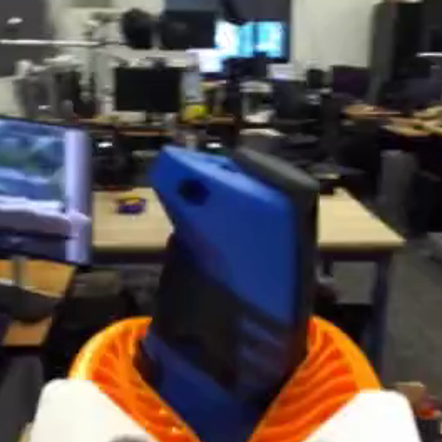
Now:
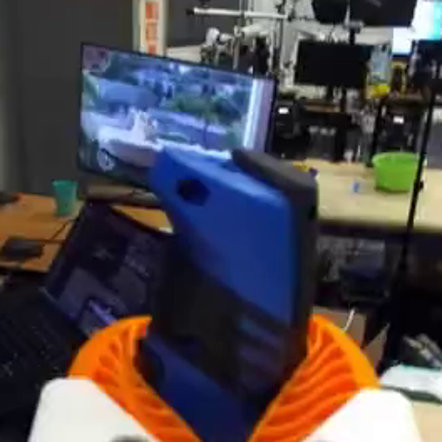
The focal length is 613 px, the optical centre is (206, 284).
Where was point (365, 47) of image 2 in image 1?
[177, 70]
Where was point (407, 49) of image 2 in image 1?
[216, 68]
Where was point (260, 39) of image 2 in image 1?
[72, 69]
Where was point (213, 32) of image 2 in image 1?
[23, 64]
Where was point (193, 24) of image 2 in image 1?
[1, 54]
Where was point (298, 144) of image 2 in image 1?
[124, 175]
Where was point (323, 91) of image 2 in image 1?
[143, 116]
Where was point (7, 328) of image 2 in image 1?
out of view
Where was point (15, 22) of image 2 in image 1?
out of view
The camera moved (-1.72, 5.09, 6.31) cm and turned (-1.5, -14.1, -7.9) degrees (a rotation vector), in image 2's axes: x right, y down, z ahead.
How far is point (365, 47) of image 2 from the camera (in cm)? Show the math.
Match in image 1: (177, 70)
Lens distortion: small
With the camera's turn undone = (177, 70) rotated by (1.5, 14.1, 7.9) degrees = (362, 55)
Parallax in y = 55 - 47 = 8 px, too small to triangulate
Estimated depth ≈ 488.8 cm
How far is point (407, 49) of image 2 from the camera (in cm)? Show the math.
Match in image 1: (216, 68)
Lens distortion: small
With the camera's turn undone = (216, 68) rotated by (1.5, 14.1, 7.9) degrees = (404, 55)
Parallax in y = 55 - 49 = 6 px, too small to triangulate
Estimated depth ≈ 609.9 cm
